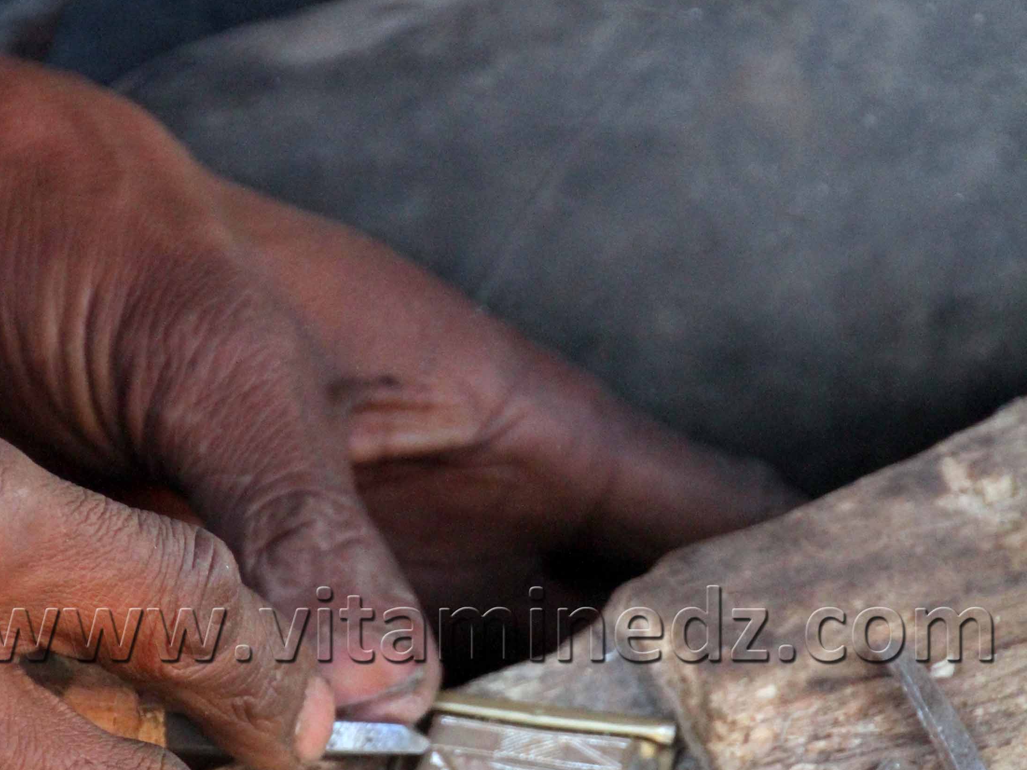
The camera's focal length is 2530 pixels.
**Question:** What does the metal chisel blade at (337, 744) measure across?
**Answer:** My estimate is 0.5cm.

